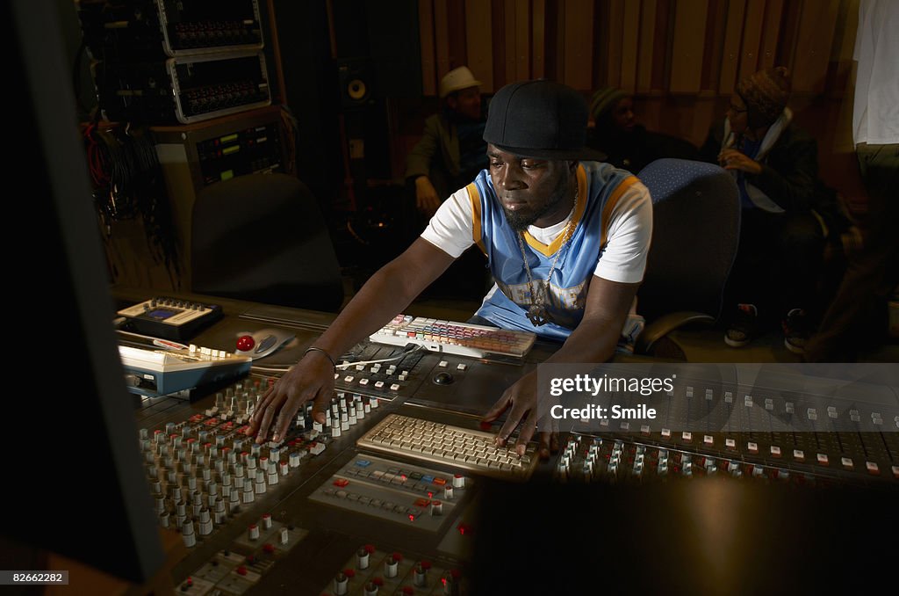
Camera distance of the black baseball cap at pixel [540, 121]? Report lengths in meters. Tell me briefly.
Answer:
Somewhere near 1.7 meters.
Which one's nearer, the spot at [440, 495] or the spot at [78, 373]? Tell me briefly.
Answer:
The spot at [78, 373], it seems.
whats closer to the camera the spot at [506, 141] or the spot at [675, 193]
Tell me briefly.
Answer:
It looks like the spot at [506, 141] is nearer.
